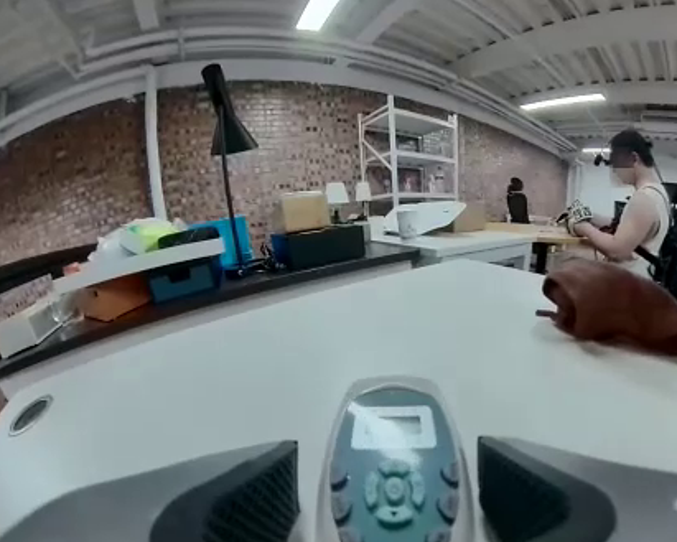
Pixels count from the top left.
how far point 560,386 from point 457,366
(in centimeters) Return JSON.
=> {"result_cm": 7.6}
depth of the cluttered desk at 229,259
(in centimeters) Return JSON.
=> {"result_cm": 80.1}
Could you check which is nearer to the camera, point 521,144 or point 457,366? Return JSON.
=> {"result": "point 457,366"}
